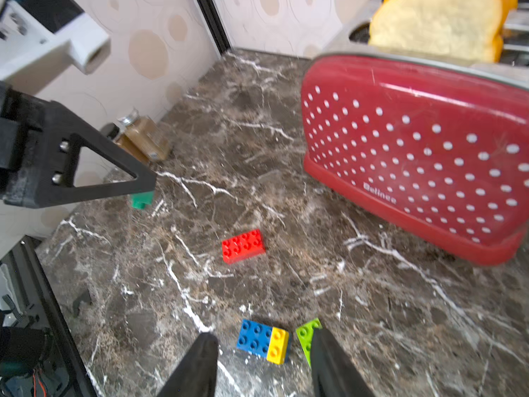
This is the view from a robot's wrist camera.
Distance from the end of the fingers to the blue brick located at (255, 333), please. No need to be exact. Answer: 226 mm
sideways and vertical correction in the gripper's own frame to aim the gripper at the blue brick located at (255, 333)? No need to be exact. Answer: 14 mm left / 178 mm down
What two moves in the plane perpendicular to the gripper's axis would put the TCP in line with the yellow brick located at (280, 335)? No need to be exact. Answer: 18 mm right / 166 mm down
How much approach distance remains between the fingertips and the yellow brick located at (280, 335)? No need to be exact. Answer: 127 mm
